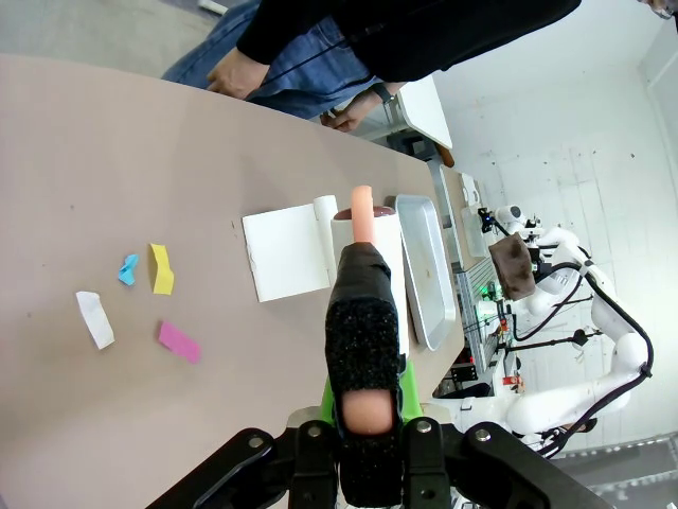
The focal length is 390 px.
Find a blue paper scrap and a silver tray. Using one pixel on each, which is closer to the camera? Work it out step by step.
Blue paper scrap: at (125, 275), depth ≈ 30.1 cm
Silver tray: at (431, 299), depth ≈ 94.6 cm
Comparison: 30.1 < 94.6
Closer to the camera: blue paper scrap
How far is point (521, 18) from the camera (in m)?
0.505
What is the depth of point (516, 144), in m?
3.284
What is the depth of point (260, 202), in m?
0.475
